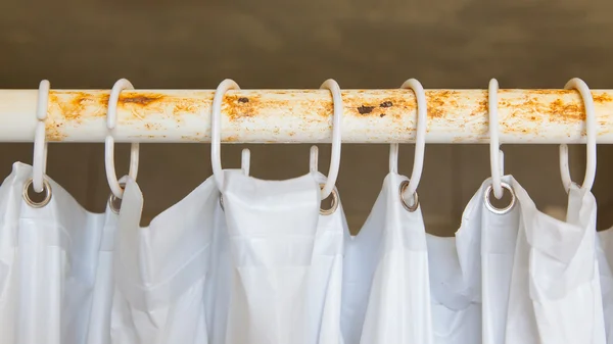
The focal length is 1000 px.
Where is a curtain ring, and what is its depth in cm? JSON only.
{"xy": [418, 147], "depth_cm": 47.3}
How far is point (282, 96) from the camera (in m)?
0.481
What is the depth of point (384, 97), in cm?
48.2
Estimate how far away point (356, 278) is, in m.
0.526
